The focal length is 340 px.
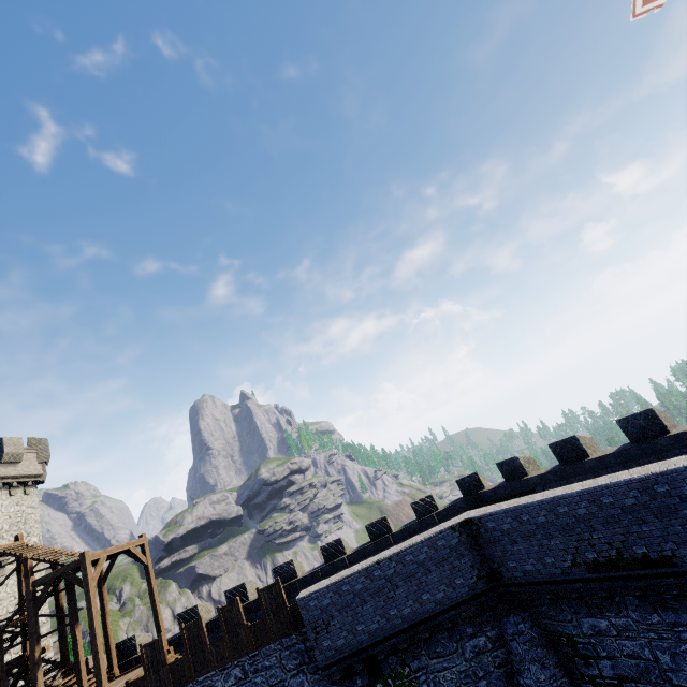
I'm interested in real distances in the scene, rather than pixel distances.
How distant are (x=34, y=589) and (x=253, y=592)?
10461 millimetres

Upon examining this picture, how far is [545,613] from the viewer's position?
43.0 feet

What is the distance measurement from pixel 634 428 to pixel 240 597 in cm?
2112

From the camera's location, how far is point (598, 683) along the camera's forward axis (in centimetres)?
1199

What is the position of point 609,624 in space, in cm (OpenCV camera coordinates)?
(896, 947, 1159)

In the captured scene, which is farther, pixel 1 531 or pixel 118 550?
pixel 1 531

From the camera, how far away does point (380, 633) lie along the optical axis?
14.1m

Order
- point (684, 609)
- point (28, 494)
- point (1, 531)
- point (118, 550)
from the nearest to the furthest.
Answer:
1. point (684, 609)
2. point (118, 550)
3. point (1, 531)
4. point (28, 494)

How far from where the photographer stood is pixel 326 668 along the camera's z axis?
14117 mm

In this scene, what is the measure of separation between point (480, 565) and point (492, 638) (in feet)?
8.98

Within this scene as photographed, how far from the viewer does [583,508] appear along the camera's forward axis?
1141 cm

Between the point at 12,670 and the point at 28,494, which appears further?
the point at 28,494

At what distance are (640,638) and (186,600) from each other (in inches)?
3708

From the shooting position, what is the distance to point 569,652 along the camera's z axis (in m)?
12.6

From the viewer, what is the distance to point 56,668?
18.0 metres

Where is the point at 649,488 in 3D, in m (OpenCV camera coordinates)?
(8.99, 4.27, 10.08)

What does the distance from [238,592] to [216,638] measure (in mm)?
2302

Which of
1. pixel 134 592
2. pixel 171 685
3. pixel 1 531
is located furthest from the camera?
pixel 134 592

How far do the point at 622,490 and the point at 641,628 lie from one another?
15.3 feet

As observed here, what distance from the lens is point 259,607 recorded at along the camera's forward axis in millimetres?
18656

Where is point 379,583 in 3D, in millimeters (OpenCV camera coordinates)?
(1536, 10247, 14672)

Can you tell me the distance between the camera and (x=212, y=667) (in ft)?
49.5
